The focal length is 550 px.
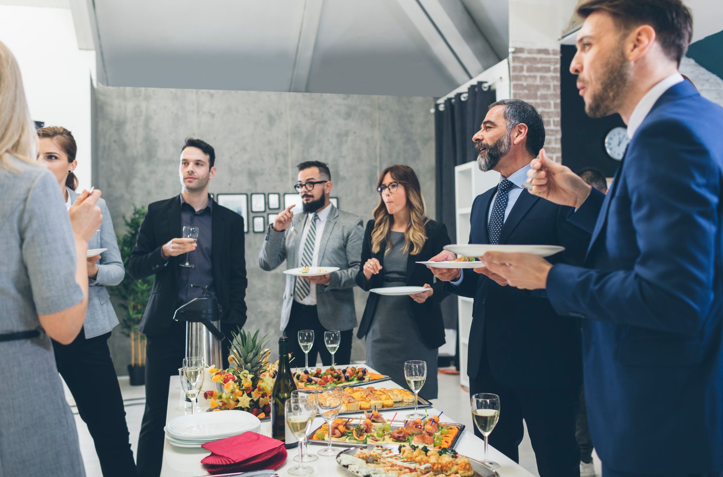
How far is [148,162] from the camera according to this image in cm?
588

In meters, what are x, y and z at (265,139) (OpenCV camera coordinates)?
(-1.08, -1.11, 6.22)

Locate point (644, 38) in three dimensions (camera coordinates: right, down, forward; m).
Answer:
(0.59, -0.41, 1.15)

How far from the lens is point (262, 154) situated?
6207mm

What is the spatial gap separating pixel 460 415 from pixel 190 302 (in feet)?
9.11

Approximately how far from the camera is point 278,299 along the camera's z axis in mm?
6172

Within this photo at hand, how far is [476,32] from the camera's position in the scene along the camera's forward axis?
6.12 metres

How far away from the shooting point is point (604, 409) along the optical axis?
117cm

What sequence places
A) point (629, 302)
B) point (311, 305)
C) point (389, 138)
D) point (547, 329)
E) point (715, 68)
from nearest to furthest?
point (629, 302) < point (547, 329) < point (311, 305) < point (715, 68) < point (389, 138)

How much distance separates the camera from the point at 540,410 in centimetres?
183

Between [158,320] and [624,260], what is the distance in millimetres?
2305

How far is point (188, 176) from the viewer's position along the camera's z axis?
3.01m

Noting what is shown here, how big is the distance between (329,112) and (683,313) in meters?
5.68

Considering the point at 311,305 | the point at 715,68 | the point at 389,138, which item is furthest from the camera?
the point at 389,138

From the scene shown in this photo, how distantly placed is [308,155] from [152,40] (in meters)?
2.04

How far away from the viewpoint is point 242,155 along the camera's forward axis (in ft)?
20.2

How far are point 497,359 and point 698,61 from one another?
15.3 ft

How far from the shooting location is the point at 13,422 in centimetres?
114

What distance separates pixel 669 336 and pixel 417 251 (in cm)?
198

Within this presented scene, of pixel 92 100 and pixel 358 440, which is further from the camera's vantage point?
pixel 92 100

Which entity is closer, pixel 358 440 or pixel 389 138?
pixel 358 440

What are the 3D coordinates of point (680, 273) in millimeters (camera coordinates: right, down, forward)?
(580, 63, 1006)

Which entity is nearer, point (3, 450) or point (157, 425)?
point (3, 450)
